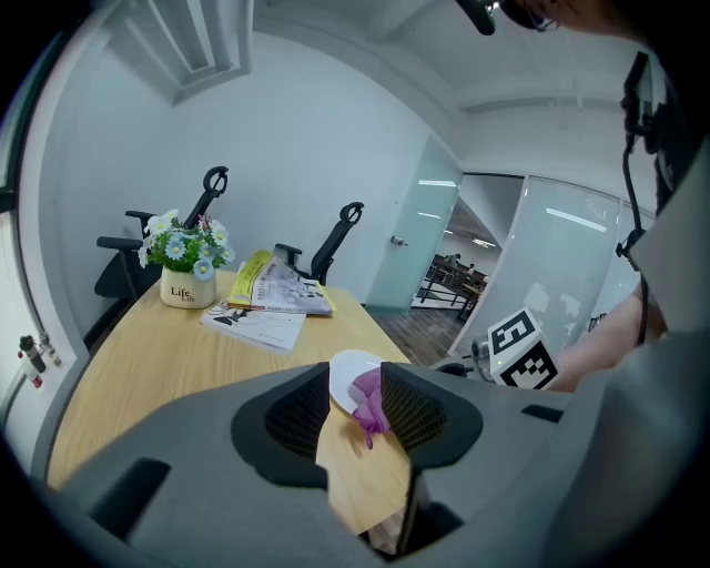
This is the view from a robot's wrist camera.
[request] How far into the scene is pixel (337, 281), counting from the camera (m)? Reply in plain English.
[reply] The range from the camera to pixel (337, 281) is 1.832m.
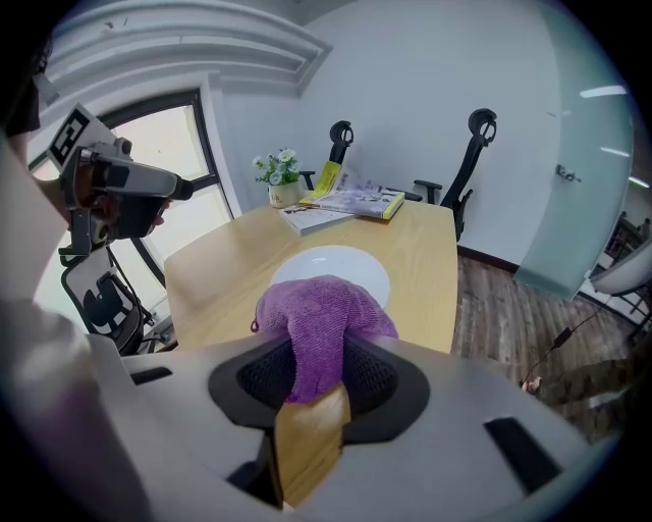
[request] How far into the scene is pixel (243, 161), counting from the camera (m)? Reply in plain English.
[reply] The range from the camera to pixel (243, 161) is 1.175m.
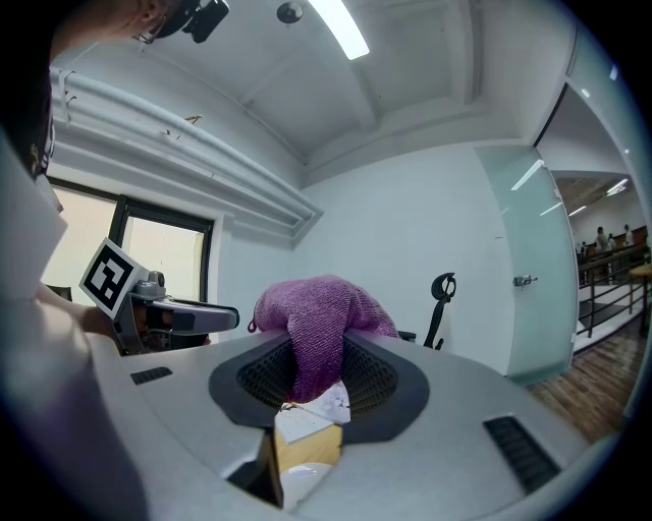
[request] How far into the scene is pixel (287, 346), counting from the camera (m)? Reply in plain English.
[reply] The range from the camera to pixel (287, 346) is 0.084m.
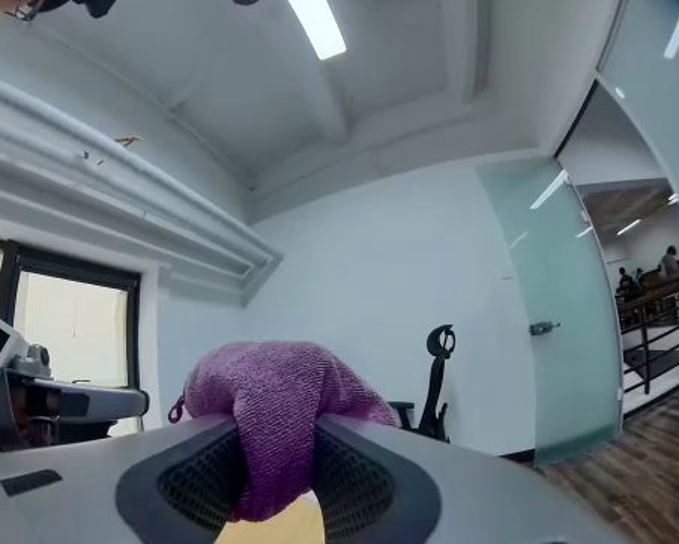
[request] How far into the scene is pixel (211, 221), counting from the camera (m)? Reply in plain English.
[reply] The range from the camera to pixel (211, 221) is 1.402m.
